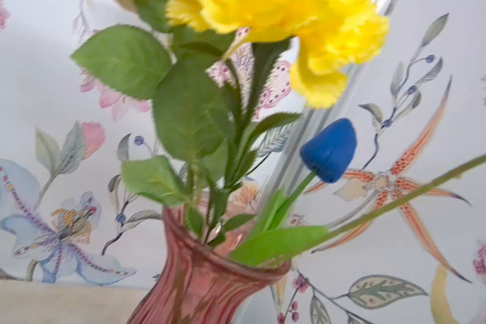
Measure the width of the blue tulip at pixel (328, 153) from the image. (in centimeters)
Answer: Around 3.9 centimeters.
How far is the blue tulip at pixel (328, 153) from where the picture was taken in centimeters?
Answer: Around 25.3 centimeters.
